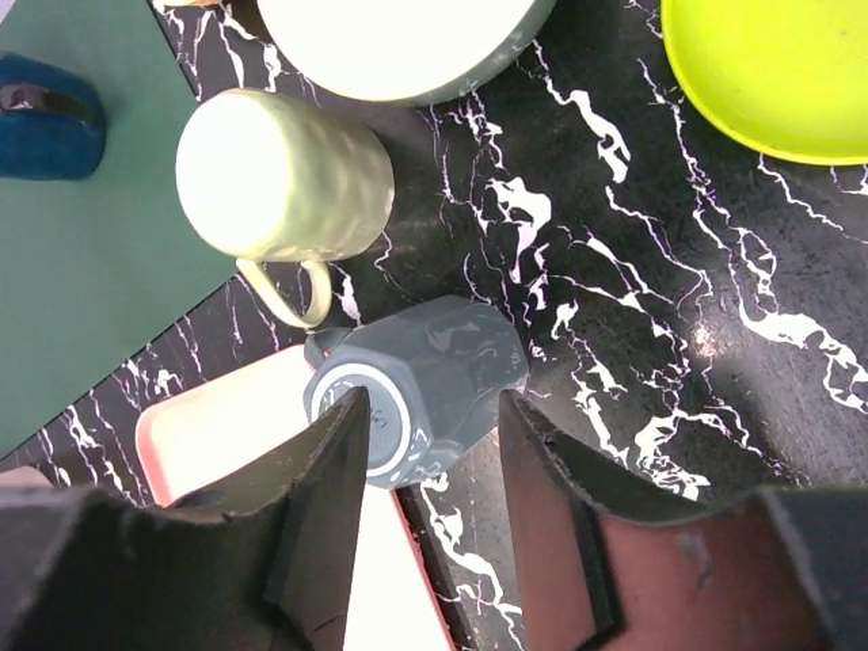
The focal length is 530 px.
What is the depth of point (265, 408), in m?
0.380
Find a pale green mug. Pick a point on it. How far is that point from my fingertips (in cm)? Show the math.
Where the fingertips would meet: at (433, 400), depth ≈ 14.9 cm
Pale green mug: at (285, 182), depth ≈ 24.1 cm
Forward = object depth − fingertip depth = 24.1 − 14.9 = 9.2 cm
Right of the fingertips ≈ -6.8 cm
Down from the fingertips ≈ -8.7 cm
Total distance = √(forward² + right² + down²) = √(9.2² + (-6.8)² + (-8.7)²) = 14.4 cm
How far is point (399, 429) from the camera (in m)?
0.208
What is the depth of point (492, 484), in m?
0.320
